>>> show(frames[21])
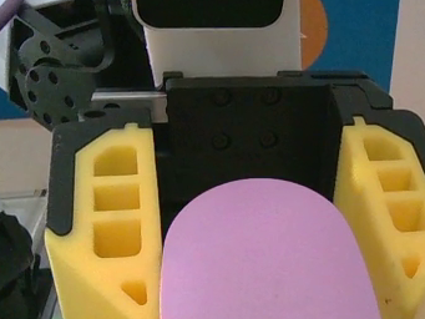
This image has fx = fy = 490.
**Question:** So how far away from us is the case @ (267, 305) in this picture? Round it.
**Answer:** The camera is 8 centimetres from the case @ (267, 305).

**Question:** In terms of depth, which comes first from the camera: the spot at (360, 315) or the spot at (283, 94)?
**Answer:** The spot at (360, 315) is in front.

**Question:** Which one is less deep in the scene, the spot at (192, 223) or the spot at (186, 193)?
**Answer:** The spot at (192, 223) is closer to the camera.

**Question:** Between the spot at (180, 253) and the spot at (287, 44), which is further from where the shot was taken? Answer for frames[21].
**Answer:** The spot at (287, 44) is deeper.

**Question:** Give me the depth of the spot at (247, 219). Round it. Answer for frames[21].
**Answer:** 10 centimetres, roughly.

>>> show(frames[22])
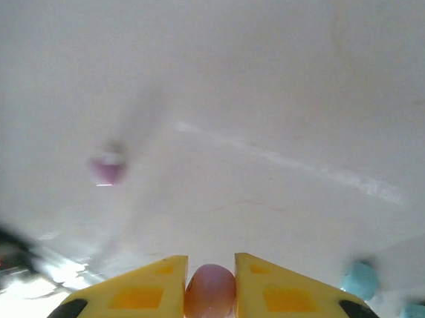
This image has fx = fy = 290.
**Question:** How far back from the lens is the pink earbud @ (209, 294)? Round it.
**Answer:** Close to 8 centimetres.

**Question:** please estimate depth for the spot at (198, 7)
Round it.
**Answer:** I'd estimate 13 centimetres.

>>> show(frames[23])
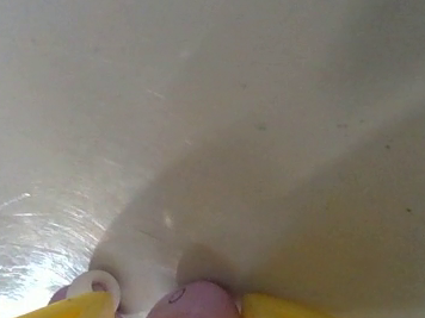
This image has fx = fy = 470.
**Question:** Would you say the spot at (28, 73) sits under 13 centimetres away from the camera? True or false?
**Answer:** True.

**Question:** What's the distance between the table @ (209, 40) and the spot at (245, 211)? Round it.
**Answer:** Around 3 centimetres.

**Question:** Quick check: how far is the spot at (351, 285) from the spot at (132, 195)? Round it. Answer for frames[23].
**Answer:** They're about 4 centimetres apart.

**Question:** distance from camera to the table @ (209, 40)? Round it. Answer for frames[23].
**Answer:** Approximately 6 centimetres.

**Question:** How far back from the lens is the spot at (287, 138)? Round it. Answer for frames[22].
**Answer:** Looks like 14 centimetres.

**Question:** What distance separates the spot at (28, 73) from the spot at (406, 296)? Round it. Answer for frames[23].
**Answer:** It comes to 7 centimetres.

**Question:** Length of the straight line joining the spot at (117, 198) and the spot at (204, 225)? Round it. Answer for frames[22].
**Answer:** Straight line: 7 centimetres.

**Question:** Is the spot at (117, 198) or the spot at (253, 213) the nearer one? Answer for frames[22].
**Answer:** The nearer one is the spot at (253, 213).

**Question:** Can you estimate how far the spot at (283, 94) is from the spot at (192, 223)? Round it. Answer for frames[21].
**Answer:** Around 7 centimetres, point to point.

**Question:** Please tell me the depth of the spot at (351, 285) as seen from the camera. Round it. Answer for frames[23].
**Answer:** Somewhere near 8 centimetres.

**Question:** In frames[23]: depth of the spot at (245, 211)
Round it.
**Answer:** Looks like 8 centimetres.

